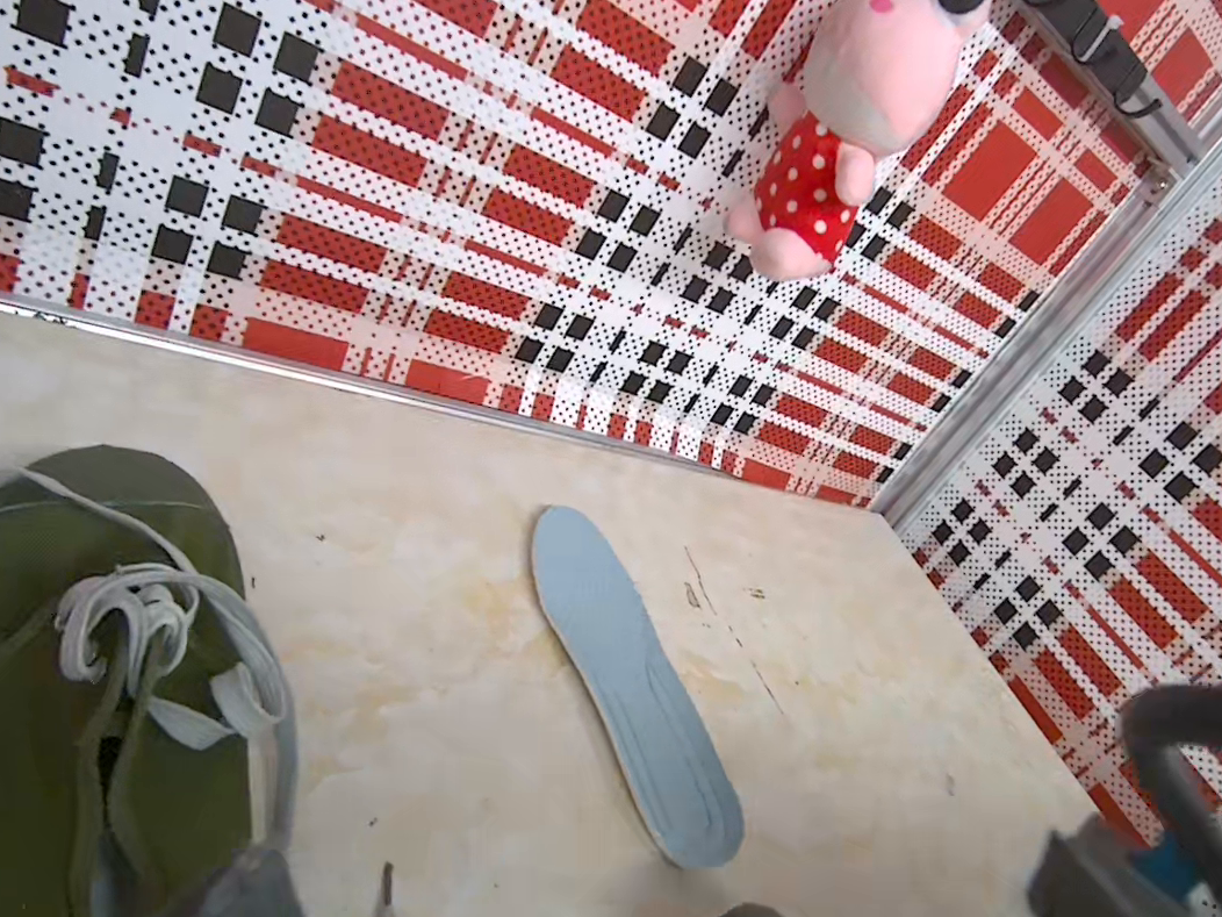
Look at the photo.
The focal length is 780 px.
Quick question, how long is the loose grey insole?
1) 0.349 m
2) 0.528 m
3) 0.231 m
3

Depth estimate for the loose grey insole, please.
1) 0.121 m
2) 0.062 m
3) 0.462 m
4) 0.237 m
3

